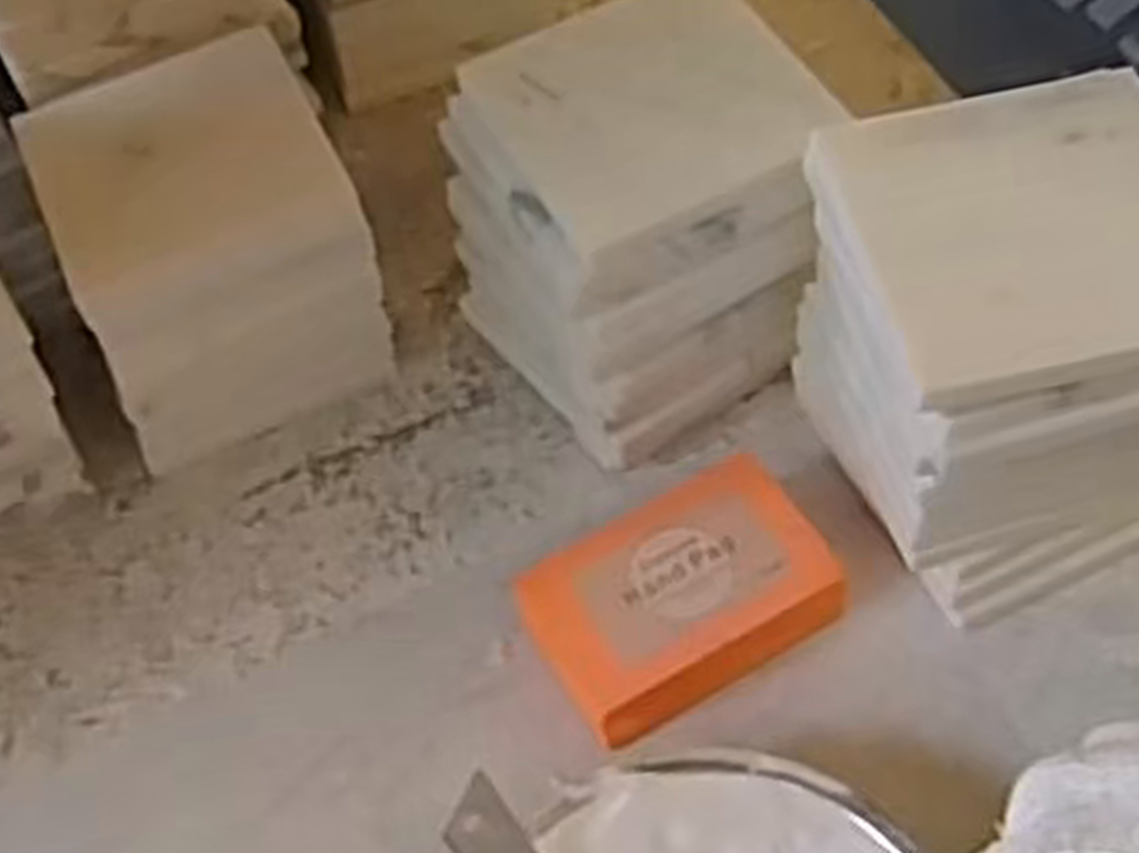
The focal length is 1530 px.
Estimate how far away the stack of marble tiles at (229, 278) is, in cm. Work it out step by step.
Edge pixels: (147, 65), (292, 424)
True size ≈ 14.6 cm
Size in pixels = sqrt((292 - 147)^2 + (424 - 65)^2) = 387 px
Depth = focal length * true size / size in pixels = 1530 * 14.6 / 387 = 57.7 cm
